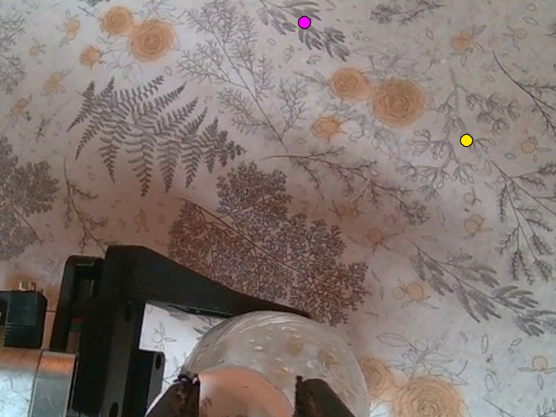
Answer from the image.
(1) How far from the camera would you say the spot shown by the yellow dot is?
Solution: 37.2cm
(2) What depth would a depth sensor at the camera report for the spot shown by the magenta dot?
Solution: 41.6cm
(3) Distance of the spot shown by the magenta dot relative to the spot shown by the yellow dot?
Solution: 16.0cm
